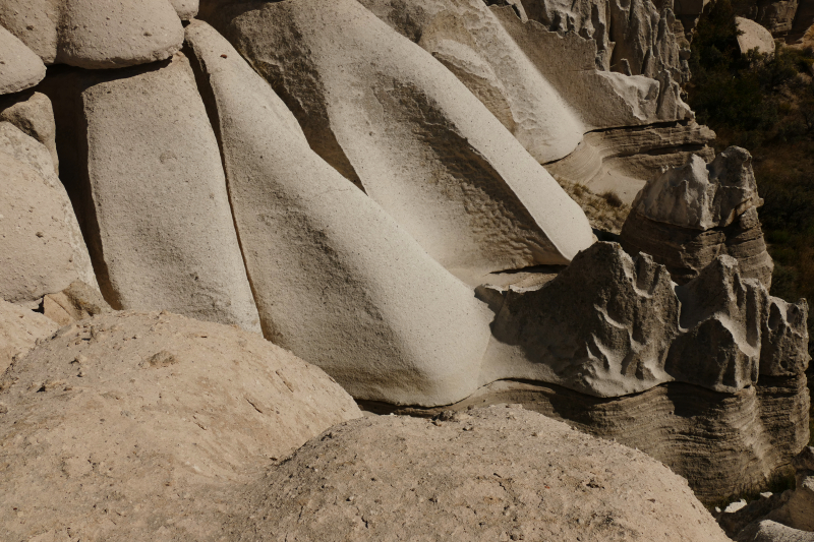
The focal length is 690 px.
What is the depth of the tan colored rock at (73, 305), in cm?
356.1
